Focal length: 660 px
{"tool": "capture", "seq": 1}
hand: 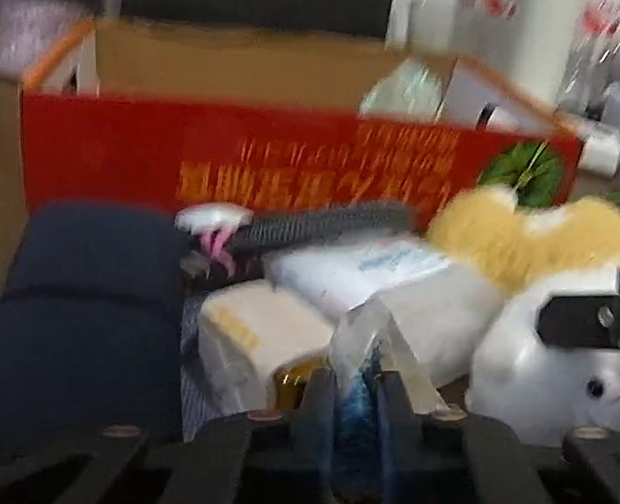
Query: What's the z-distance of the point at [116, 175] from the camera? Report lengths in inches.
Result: 13.4
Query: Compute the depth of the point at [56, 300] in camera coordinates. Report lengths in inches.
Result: 8.5
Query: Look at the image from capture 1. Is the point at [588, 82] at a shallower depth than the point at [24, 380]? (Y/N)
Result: N
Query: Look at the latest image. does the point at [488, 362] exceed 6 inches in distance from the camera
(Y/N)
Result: Y
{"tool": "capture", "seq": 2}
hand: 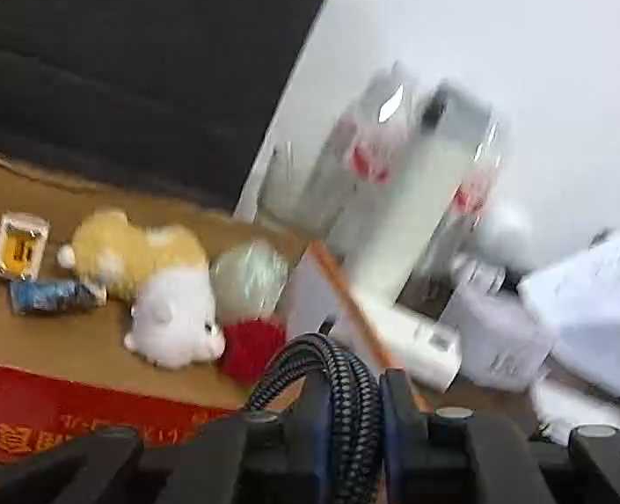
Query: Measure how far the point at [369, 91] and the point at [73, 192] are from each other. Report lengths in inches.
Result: 13.6
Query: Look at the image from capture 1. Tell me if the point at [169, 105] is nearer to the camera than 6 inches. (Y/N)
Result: N
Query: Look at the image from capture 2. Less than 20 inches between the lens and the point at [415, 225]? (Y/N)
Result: N
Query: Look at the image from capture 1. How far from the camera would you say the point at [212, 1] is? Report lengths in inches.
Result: 22.8
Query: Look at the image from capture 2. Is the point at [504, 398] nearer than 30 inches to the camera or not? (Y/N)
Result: Y
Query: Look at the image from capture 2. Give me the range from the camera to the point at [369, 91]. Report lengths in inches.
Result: 26.9
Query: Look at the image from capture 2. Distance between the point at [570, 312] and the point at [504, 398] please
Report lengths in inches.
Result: 10.2
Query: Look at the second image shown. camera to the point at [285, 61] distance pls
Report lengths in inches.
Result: 20.9
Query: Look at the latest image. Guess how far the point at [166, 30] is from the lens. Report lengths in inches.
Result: 19.7
